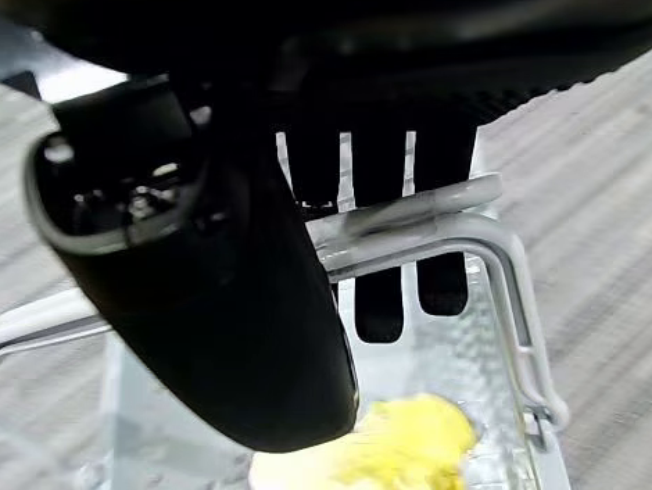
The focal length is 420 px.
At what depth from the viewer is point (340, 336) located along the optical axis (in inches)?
3.25

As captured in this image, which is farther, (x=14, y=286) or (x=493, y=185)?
(x=14, y=286)

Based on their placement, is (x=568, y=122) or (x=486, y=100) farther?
(x=568, y=122)

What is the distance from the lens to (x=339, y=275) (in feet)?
0.328

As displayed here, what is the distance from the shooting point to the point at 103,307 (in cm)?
6.4

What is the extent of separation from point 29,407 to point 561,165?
3.487 feet

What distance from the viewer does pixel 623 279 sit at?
641mm

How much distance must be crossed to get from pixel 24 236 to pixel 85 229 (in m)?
1.155

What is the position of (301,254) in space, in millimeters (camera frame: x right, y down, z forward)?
(-4, 2, 70)

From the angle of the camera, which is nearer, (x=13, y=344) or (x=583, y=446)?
(x=13, y=344)

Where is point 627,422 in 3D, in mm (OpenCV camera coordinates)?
(405, 239, 534)

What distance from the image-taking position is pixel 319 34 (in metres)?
0.050

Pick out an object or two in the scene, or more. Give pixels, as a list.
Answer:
- yellow vegetable [382, 487]

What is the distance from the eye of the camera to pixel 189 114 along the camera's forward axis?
0.058m

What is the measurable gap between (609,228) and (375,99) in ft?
2.611

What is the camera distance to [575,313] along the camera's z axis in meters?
0.629

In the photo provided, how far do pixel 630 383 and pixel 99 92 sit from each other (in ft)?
2.334

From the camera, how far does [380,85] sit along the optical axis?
0.056 m
